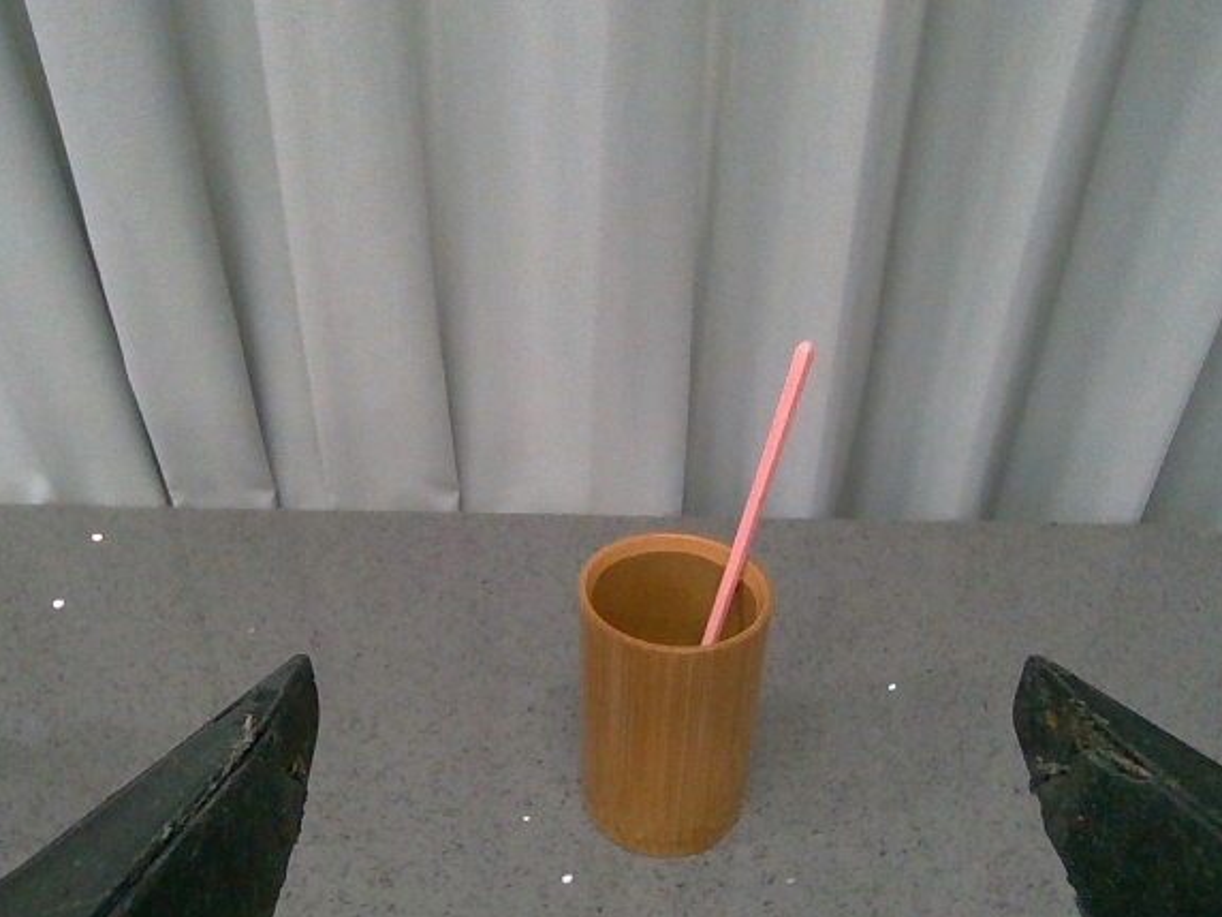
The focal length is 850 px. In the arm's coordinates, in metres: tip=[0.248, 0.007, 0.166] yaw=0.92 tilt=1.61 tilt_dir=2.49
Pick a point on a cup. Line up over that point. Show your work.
Cup: at (671, 706)
Where the gripper would land: below the picture
Error right in the picture ~ 0.024 m
Error up in the picture ~ 0.187 m
Picture right, in the arm's axes = (cos(yaw), sin(yaw)) = (cos(0.92), sin(0.92)) = (0.606, 0.796)
Picture up, in the arm's axes = (-sin(yaw), cos(yaw)) = (-0.796, 0.606)
Move = error right * picture right + error up * picture up = 0.024 * (0.606, 0.796) + 0.187 * (-0.796, 0.606) = (-0.134, 0.132) m
Goal = tip + move = (0.248, 0.007) + (-0.134, 0.132) = (0.114, 0.139) m
Length of the move = sqrt((-0.134)**2 + 0.132**2) = 0.188 m
Lined up already (within 0.02 m)? 0.188 >= 0.02, so no
